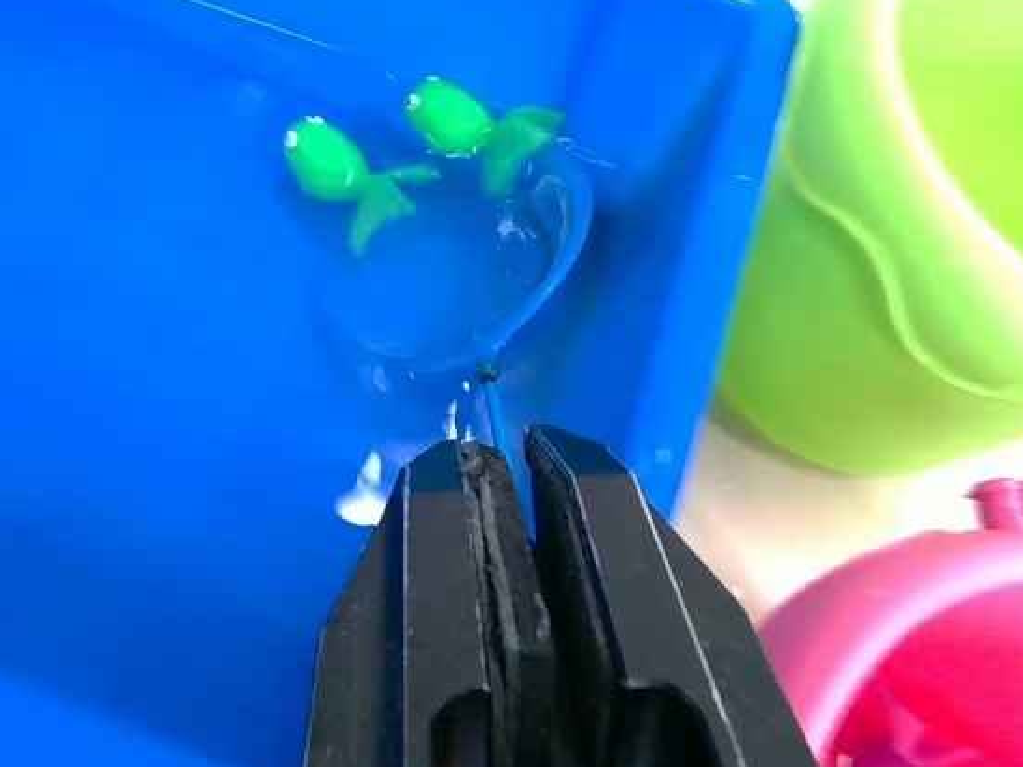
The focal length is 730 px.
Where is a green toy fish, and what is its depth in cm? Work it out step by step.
Pixel: (327, 163)
Edges: (318, 116), (400, 218)
Span in the image = √((400 - 318)² + (218 - 116)²) = 131 px
Actual span ≈ 3.4 cm
Distance = focal length · actual span / span in the image = 730 · 3.4 / 131 = 18.9 cm
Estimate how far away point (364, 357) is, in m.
0.179
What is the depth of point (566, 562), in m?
0.067
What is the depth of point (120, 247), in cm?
18.2
